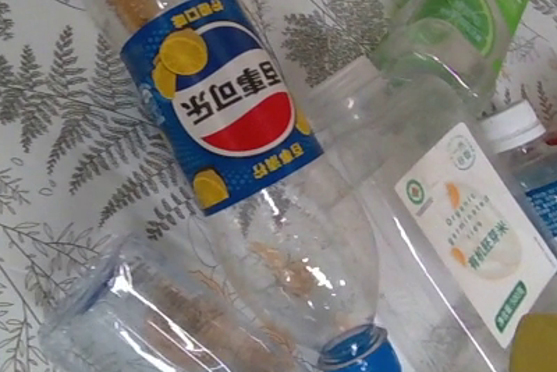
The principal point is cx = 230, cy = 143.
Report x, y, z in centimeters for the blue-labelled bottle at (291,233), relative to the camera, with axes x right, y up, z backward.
2.3, -3.4, -20.7
